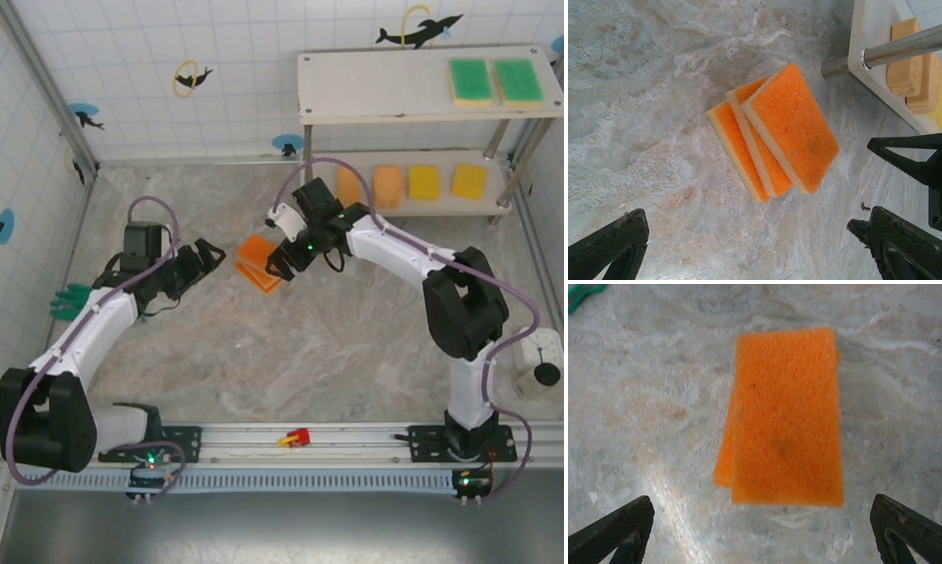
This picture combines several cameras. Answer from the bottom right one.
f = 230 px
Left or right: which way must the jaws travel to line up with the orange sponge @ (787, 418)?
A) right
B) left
A)
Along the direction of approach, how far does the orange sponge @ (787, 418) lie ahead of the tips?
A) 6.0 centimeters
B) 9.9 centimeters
A)
